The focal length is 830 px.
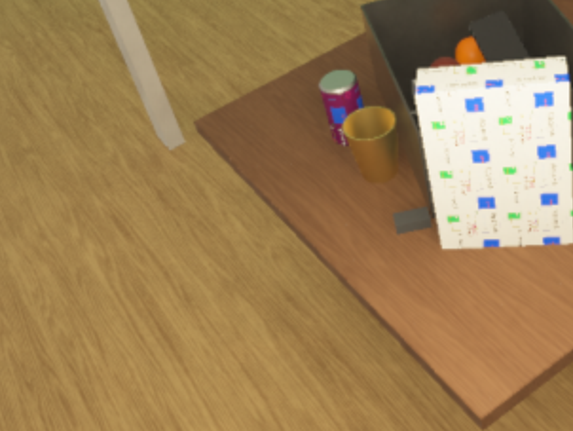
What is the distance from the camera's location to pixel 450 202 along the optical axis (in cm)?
114.9

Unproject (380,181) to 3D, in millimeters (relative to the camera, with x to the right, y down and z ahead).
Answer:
(155, -56, 1353)

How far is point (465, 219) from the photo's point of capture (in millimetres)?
1167

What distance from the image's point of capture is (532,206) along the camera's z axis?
112.7 centimetres

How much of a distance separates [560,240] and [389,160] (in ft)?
1.00

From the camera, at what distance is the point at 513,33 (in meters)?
1.34

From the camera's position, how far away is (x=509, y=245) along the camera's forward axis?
1189 mm

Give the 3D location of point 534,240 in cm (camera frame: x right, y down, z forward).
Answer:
(35.7, 3.6, 117.3)

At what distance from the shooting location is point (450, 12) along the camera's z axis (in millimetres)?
1483

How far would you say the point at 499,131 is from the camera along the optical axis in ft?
3.43

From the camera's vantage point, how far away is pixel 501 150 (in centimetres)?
106.8

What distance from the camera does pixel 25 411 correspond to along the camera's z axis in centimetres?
200.4

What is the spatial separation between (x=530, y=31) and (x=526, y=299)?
59.4 cm

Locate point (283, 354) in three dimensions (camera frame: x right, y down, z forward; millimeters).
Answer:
(-3, 313, 1929)
